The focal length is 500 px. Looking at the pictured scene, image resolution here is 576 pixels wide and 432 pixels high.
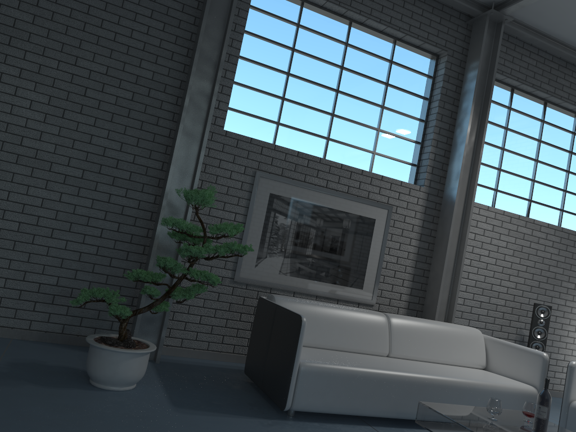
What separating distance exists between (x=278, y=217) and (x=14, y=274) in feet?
7.16

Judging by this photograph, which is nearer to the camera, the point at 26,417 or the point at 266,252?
the point at 26,417

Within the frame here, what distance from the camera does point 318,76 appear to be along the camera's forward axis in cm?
497

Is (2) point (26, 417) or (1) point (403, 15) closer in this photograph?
(2) point (26, 417)

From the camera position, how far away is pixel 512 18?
5.35 m

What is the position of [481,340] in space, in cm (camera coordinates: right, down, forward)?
(176, 113, 454)

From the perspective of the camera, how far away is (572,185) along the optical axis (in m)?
6.32

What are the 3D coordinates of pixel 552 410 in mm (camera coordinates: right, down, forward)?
(2718, 1996, 5123)

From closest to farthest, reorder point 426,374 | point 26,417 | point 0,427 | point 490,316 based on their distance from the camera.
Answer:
point 0,427, point 26,417, point 426,374, point 490,316

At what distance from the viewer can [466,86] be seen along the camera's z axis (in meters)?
5.22

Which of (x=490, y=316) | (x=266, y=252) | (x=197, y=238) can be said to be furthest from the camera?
(x=490, y=316)

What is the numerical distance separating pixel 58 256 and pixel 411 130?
3680 millimetres

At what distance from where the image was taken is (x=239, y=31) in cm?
446

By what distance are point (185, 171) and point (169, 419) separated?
6.52 feet

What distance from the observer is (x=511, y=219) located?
18.6 feet

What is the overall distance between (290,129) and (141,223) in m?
1.70

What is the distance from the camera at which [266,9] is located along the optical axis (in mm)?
4765

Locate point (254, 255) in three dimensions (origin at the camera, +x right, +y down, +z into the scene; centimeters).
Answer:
(-30, 35, 450)

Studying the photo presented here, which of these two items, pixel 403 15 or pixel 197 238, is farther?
pixel 403 15

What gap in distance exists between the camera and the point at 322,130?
499 cm

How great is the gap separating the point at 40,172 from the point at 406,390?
10.4 feet

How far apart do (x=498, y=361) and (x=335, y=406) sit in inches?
75.1

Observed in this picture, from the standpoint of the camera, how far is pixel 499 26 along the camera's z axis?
5267 millimetres
